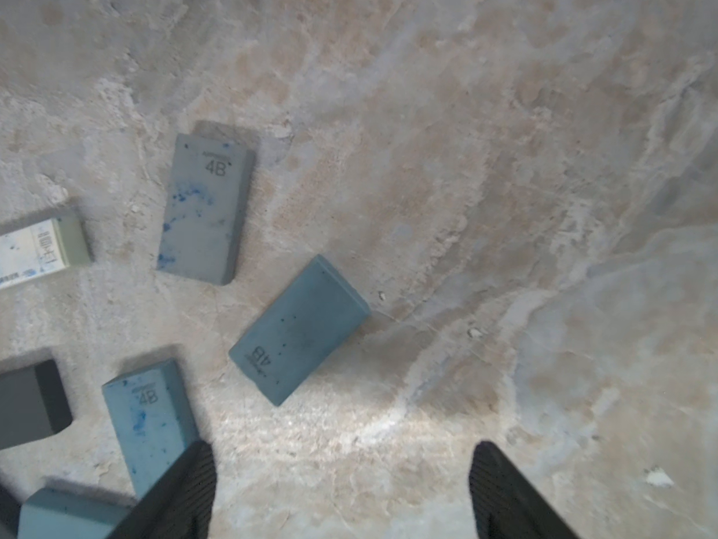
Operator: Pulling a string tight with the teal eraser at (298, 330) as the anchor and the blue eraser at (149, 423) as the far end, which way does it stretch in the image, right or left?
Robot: Left.
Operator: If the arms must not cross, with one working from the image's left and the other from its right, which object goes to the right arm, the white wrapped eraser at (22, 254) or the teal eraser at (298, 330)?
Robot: The teal eraser.
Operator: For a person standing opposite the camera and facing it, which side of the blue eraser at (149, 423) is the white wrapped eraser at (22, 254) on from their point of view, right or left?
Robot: Right.
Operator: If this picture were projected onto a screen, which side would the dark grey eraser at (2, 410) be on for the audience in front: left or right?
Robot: Left.
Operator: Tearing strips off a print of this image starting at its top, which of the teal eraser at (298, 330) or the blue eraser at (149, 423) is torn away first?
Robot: The teal eraser.
